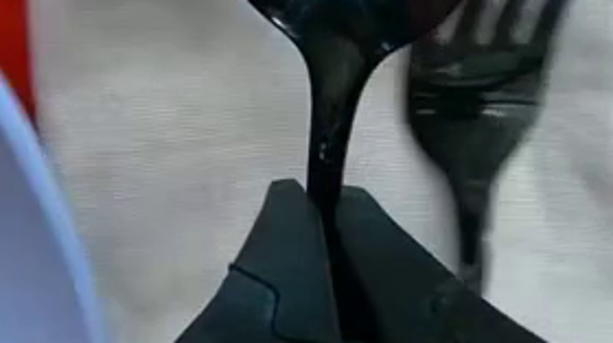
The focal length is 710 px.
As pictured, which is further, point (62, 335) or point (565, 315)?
point (565, 315)

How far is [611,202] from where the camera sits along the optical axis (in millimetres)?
141

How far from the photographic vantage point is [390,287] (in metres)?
0.075

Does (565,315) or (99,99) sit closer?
(99,99)

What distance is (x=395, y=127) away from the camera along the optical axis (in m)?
0.130

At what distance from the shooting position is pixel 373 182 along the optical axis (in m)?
0.132

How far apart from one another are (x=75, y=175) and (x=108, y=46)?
0.075 feet

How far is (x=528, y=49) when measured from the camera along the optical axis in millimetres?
128

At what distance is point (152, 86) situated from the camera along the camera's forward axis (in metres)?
0.115

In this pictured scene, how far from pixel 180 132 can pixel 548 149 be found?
0.069 m

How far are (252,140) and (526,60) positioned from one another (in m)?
0.052

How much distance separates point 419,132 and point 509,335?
0.069m

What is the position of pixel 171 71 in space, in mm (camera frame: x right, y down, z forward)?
(-22, -17, 115)

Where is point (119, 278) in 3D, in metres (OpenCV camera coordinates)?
(-0.033, 0.019, 0.125)

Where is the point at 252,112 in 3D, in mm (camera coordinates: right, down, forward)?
(-9, -10, 122)

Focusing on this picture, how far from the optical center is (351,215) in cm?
9.4

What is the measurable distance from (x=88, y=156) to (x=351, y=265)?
0.056 m

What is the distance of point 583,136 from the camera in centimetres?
13.6

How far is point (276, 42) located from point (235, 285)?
0.056 metres

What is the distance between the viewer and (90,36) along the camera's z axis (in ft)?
0.362
